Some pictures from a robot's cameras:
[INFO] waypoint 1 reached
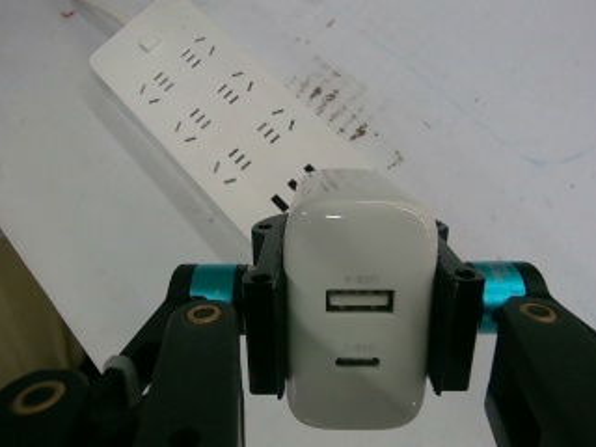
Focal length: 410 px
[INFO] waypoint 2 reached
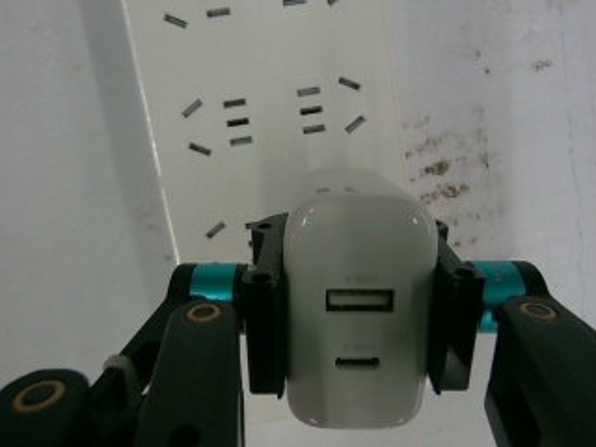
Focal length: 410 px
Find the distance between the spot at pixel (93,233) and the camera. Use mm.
170 millimetres
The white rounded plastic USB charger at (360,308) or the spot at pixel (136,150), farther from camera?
The spot at pixel (136,150)
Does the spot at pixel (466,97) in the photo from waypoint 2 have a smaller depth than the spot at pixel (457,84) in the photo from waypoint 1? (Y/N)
Y
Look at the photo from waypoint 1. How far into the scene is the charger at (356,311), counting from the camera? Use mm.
81 millimetres
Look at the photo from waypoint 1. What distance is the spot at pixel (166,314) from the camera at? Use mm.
79 millimetres
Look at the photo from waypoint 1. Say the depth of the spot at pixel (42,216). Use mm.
303 millimetres
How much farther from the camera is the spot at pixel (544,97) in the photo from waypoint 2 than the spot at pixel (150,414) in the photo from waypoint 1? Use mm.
119 millimetres
